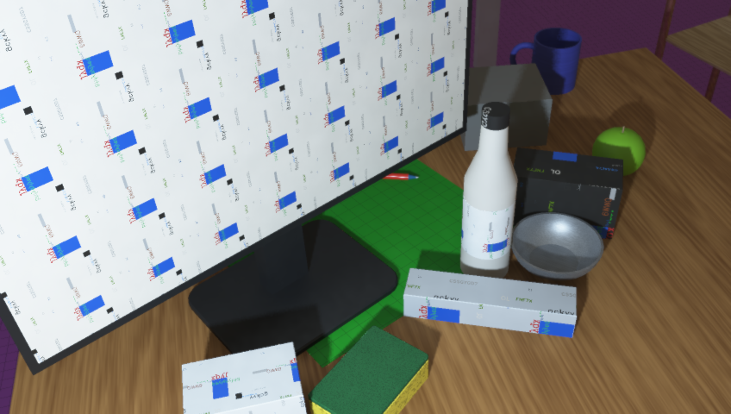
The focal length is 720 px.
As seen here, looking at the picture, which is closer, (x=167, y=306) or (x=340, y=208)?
(x=167, y=306)

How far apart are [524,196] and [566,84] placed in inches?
14.03

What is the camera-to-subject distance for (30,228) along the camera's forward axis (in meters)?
0.61

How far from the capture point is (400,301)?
0.87 meters

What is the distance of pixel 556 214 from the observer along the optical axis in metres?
0.93

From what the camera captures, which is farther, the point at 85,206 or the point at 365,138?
the point at 365,138

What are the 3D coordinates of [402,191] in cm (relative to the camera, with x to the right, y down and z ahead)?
(5.4, -2.3, 103.5)

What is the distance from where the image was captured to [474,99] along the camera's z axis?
3.478ft

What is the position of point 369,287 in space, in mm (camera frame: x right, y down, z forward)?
(5, 98, 879)

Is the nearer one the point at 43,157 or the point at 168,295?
the point at 43,157

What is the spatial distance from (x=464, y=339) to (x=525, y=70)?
48.4cm

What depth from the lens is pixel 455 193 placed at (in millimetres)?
1025

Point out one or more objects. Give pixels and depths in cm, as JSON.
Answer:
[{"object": "bottle", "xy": [489, 198], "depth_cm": 80.4}, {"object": "bowl", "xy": [556, 246], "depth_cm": 92.7}, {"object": "box", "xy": [516, 94], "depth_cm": 106.5}]

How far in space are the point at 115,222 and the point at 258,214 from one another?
0.532ft

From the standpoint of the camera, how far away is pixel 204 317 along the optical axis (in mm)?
856

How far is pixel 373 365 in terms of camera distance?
0.76m

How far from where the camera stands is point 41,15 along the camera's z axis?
537mm

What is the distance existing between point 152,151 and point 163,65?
0.265 feet
